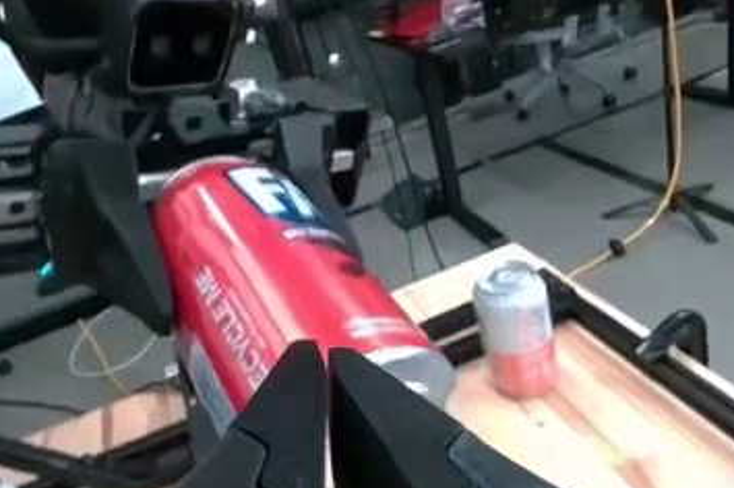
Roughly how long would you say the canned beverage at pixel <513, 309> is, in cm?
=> It comes to about 13.2 cm.
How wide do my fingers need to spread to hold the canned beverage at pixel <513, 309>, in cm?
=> Something like 6.2 cm.
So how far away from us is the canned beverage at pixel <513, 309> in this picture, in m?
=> It's 0.598 m away.
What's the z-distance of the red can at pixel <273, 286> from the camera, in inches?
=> The depth is 7.5 in.
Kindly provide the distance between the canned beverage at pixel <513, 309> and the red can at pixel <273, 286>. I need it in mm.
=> It comes to 462 mm.
